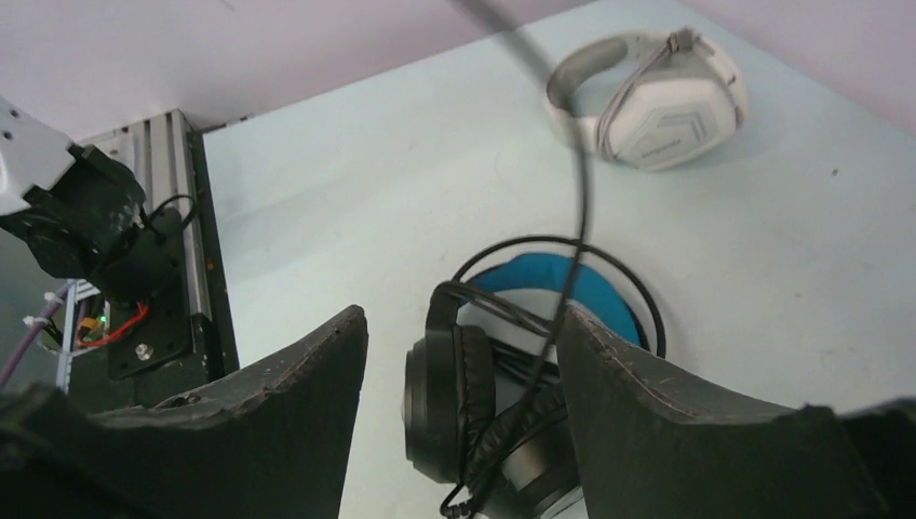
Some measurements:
Seen in this image, does the earcup at pixel (479, 410) lie right or left of the gripper? Format: JSON Answer: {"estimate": "right"}
The slim all-black headphones at pixel (456, 431) and the white headphones at pixel (675, 110): which one is closer to the gripper's fingertips? Format: JSON Answer: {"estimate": "slim all-black headphones"}
The white headphones at pixel (675, 110) remains still. In the picture, must the earcup at pixel (479, 410) travel down or up to get to it? Format: JSON Answer: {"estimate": "up"}
